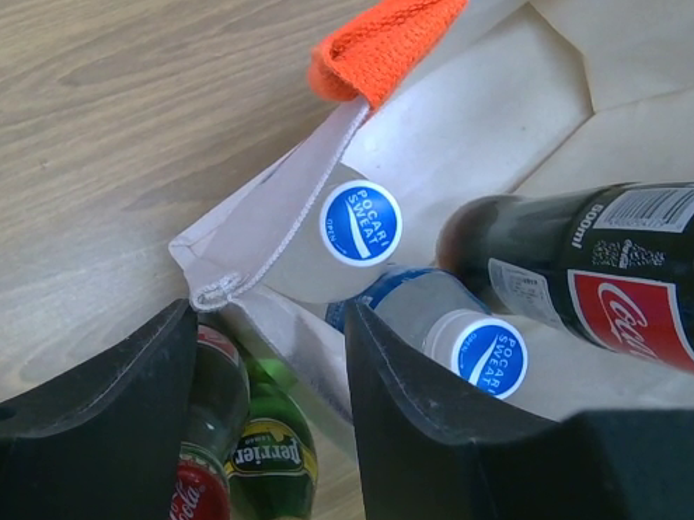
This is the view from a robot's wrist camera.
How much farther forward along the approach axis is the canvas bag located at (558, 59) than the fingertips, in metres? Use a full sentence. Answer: Measured along the approach axis, the fingertips are short of the canvas bag located at (558, 59) by 0.29 m.
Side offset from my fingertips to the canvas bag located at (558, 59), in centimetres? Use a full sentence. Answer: Relative to the jaws, the side-to-side position of the canvas bag located at (558, 59) is 21 cm to the right.
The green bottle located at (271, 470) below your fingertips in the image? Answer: Yes.
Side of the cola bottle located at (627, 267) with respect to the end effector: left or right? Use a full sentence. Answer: Relative to my fingers, the cola bottle located at (627, 267) is on my right.
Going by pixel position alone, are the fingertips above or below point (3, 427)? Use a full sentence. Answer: The fingertips appear above point (3, 427) in the picture.
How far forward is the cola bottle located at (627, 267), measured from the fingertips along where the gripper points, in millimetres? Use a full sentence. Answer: Only counting the approach direction, the cola bottle located at (627, 267) is forward of the fingertip plane by 20 mm.
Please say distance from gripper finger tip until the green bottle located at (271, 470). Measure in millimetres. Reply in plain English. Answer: Straight-line range from the fingertips to the green bottle located at (271, 470): 132 mm.
